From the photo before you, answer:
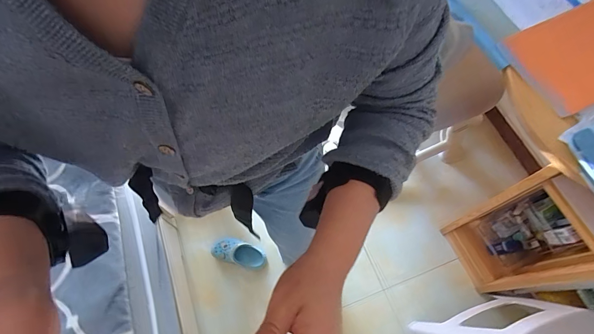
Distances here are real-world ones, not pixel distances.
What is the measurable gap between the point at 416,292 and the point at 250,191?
108.2cm

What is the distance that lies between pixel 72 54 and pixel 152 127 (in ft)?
0.228

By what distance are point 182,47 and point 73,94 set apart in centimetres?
8.9

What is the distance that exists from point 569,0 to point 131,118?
37.62 inches

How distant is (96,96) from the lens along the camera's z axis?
22.9 centimetres

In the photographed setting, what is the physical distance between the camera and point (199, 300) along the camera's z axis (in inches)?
46.53

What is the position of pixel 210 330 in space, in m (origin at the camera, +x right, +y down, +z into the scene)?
(-0.300, 0.566, 1.145)

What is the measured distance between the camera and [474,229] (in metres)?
1.157

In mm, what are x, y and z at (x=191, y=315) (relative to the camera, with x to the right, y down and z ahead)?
(-360, 507, 1133)

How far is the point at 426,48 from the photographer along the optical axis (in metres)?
0.288

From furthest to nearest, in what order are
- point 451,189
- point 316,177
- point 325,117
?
point 451,189 → point 316,177 → point 325,117

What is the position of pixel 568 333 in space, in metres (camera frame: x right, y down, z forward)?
(0.633, 0.389, 0.772)

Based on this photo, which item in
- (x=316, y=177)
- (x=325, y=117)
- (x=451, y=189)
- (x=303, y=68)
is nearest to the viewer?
(x=303, y=68)

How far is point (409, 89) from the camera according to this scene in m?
0.320

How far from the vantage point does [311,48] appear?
22.7 centimetres

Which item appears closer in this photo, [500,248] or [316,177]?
[316,177]

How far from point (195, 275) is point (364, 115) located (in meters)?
1.078

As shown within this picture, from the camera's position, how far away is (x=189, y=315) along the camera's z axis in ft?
3.699

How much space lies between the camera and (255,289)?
4.344ft

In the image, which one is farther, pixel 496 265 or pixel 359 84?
pixel 496 265

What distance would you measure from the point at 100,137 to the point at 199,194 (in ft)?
0.614

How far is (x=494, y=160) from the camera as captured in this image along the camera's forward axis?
1.389 meters

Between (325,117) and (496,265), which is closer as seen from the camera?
(325,117)
